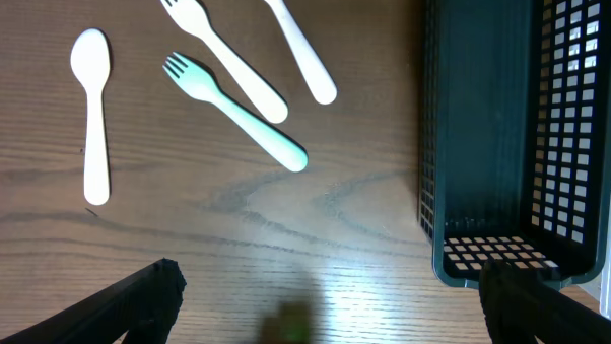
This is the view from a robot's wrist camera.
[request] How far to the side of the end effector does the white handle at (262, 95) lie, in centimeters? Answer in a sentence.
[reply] The lateral move that lines the hand up with the white handle at (262, 95) is 5.9 centimeters left.
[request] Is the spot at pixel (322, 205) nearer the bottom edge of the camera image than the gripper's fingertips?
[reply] No.
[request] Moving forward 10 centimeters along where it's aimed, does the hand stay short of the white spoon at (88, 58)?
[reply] Yes
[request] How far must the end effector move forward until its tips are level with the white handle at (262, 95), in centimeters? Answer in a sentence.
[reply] Along where the gripper points, the separation between its tips and the white handle at (262, 95) is 22.7 centimeters.
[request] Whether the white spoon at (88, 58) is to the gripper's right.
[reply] No
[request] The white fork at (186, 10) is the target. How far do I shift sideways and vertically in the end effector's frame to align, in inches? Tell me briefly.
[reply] You'd move 4.9 inches left and 2.6 inches up.
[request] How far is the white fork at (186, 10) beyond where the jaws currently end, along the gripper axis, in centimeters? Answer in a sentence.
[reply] The along-axis distance from the fingertips to the white fork at (186, 10) works out to 24.9 centimeters.
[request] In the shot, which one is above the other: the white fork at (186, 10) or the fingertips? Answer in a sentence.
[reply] The white fork at (186, 10) appears above the fingertips in the shot.
